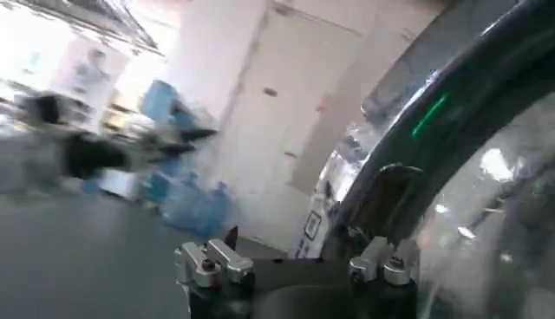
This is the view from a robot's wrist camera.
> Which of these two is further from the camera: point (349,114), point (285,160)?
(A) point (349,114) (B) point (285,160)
(B) point (285,160)
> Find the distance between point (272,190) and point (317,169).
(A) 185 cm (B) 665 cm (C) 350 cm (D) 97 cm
(A) 185 cm
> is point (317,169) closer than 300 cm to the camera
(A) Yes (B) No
(A) Yes
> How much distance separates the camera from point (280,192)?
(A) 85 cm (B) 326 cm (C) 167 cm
(B) 326 cm
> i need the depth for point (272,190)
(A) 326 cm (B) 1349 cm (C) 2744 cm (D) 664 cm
(A) 326 cm
